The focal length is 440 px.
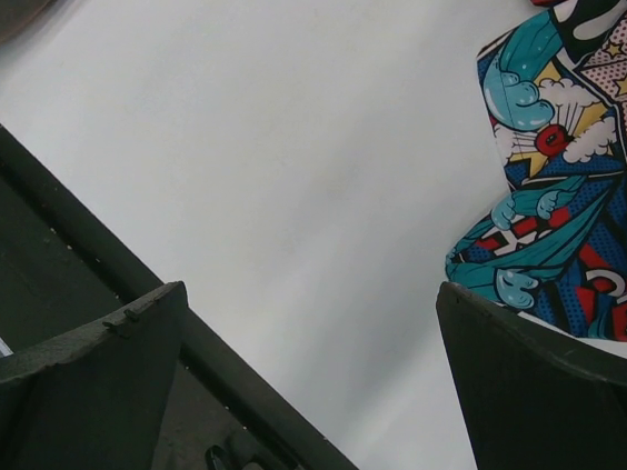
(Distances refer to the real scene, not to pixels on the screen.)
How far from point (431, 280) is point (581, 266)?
4.34 inches

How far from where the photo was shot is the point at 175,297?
5.41 inches

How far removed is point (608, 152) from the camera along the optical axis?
32.6 centimetres

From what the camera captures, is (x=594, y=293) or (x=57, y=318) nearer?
(x=594, y=293)

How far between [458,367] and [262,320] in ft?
0.923

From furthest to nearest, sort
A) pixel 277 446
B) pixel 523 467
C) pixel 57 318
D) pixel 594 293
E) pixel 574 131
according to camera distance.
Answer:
pixel 57 318, pixel 277 446, pixel 574 131, pixel 594 293, pixel 523 467

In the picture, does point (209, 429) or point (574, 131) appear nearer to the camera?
point (574, 131)

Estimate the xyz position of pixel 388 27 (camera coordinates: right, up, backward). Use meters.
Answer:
(0.070, 0.193, -0.404)

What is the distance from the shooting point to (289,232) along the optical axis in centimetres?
39.8

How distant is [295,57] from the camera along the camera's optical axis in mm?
421

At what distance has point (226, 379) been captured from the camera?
15.60 inches

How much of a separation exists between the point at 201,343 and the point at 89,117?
0.890 feet

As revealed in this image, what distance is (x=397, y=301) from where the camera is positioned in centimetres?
36.9

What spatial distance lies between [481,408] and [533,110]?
0.323 m

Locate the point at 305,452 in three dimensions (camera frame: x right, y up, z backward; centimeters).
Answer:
(-0.7, -18.9, -37.2)

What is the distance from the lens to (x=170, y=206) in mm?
428

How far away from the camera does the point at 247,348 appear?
39.3 centimetres

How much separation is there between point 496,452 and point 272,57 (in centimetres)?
40.4

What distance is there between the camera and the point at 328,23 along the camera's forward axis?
1.371 feet

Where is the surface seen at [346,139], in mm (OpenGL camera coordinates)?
(30, 87, -398)

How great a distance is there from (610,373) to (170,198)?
0.410 m

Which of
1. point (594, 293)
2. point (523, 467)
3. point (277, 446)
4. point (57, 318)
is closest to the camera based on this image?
point (523, 467)

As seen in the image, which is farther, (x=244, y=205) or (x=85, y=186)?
(x=85, y=186)
